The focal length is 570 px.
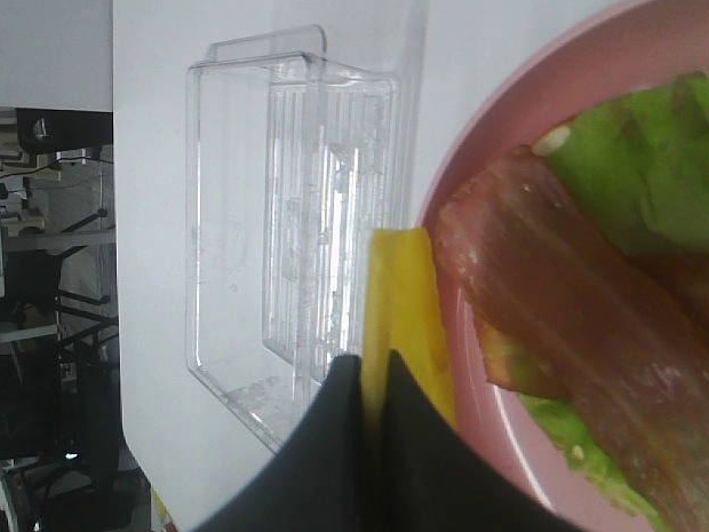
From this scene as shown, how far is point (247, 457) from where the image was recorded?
1.417 feet

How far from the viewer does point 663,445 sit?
147 millimetres

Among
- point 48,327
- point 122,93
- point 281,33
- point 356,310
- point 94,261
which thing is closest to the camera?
point 281,33

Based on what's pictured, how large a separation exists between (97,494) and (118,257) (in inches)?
81.47

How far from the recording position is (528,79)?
17.4 cm

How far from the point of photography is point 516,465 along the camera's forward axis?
0.218 metres

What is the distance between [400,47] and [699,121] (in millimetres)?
152

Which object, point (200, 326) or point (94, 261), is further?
point (94, 261)

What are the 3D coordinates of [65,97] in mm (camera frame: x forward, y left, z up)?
(615, 311, 181)

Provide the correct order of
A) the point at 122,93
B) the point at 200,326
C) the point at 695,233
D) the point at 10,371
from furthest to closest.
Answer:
the point at 10,371
the point at 122,93
the point at 200,326
the point at 695,233

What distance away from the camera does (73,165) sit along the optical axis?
4176 mm

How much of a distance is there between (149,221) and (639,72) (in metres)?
0.495

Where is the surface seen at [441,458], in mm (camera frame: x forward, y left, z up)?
(79, -12, -26)

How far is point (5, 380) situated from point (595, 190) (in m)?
2.597

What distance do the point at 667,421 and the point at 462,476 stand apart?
0.097m

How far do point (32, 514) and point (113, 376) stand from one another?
56.5 centimetres

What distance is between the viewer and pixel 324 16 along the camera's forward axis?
0.999ft

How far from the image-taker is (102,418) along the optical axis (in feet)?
7.541

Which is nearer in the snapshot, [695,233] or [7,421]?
[695,233]

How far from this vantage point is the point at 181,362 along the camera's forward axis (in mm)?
532

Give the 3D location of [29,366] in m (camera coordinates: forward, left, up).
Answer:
(2.217, 1.239, -0.382)

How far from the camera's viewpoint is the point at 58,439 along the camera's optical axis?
8.192 feet

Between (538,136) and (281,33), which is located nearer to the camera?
(538,136)
